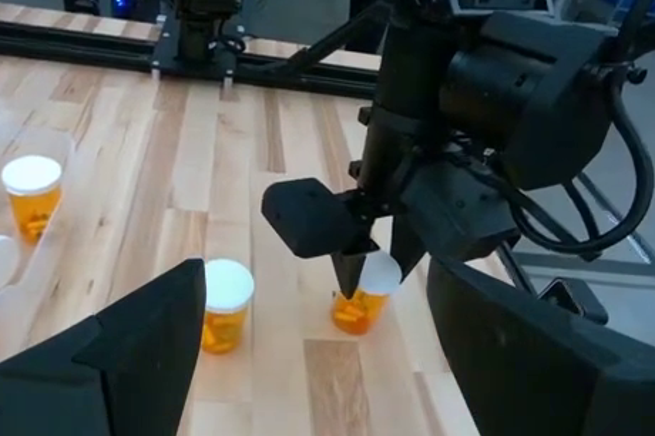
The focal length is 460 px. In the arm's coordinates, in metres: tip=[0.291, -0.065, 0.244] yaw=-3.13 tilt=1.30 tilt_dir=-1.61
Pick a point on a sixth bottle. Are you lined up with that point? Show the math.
Sixth bottle: pixel (227, 305)
Going straight down, the gripper lands: below the image
Gap right in the image ≈ -0.015 m
Gap up in the image ≈ 0.139 m
Image right, in the arm's axes = (cos(yaw), sin(yaw)) = (cos(-3.13), sin(-3.13)) = (-1.000, -0.012)
Image up, in the arm's axes = (-sin(yaw), cos(yaw)) = (0.012, -1.000)
Move = gap right · image right + gap up · image up = -0.015 · (-1.000, -0.012) + 0.139 · (0.012, -1.000) = (0.017, -0.139) m
Goal = tip + move = (0.291, -0.065) + (0.017, -0.139) = (0.308, -0.204) m
Length of the move = √(0.017² + (-0.139)²) = 0.140 m
Lined up (within 0.02 m)? 0.140 ≥ 0.02, so no
